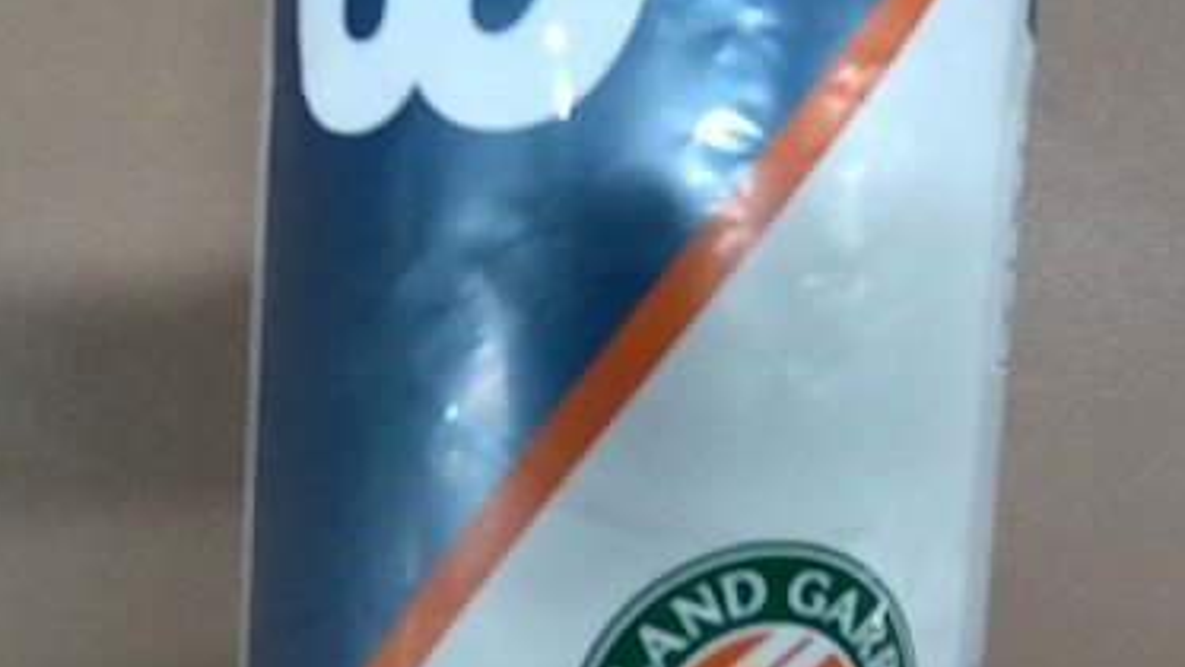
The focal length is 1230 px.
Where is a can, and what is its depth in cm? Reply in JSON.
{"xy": [627, 300], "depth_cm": 9.4}
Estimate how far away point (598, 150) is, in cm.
9.2
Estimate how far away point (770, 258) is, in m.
0.095
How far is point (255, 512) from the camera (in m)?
0.108
